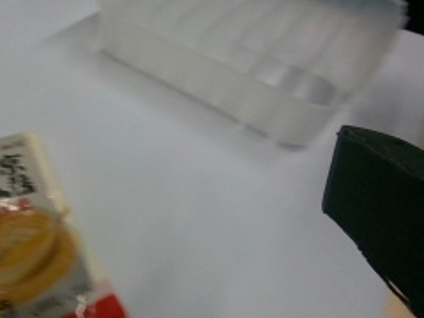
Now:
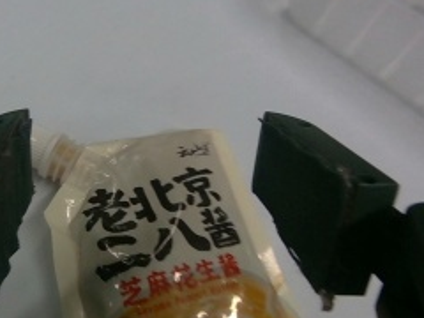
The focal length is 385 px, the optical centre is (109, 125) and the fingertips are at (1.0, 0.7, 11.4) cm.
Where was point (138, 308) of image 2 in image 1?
out of view
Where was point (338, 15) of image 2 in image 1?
[128, 46]
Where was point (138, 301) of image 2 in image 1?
out of view
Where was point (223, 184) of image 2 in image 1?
[30, 161]
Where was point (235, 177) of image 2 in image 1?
[41, 156]
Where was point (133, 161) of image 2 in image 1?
out of view
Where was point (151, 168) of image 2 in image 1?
out of view
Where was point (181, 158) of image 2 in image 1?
[1, 151]
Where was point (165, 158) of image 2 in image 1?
out of view
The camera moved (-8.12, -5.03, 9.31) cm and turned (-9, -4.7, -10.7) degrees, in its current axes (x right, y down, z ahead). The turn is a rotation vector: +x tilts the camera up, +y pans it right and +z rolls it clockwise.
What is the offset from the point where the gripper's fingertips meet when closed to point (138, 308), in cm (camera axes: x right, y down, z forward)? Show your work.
Match in image 1: out of view, so can't triangulate
Depth by eye ≈ 13.0 cm
Right of the camera = (x − centre x) × depth ÷ focal length = (138 − 109) × 13.0 ÷ 385 = 1.0 cm
Down from the camera = (y − centre y) × depth ÷ focal length = (308 − 125) × 13.0 ÷ 385 = 6.2 cm
From the fingertips = (right, down, depth) − fingertips = (1.0, 6.2, 13.0) − (1.0, 0.7, 11.4) = (0.0, 5.5, 1.6) cm
Between the fingers? no
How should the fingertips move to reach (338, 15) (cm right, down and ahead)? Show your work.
Match in image 1: (128, 46)
Lens distortion: small
With the camera's turn undone = (128, 46) rotated by (9, 4.7, 10.7) degrees = (182, -12)
Shift in x = 182 − 338 = -156 px
Pixels from centre = 182 − 109 = 73 px
Depth = (focal length × move right − pixels from centre × move ahead) ÷ shift = (385 × (-8.12) − 73 × 9.31) ÷ (-156) = (-3126.2 − 679.63) ÷ (-156) = -3805.83 ÷ (-156) = 24.4 cm
Right of the camera ≈ 14.6 cm
Down from the camera ≈ -7.1 cm
From the fingertips = (right, down, depth) − fingertips = (14.6, -7.1, 24.4) − (1.0, 0.7, 11.4) = (13.6, -7.8, 13.0) cm
Between the fingers? no
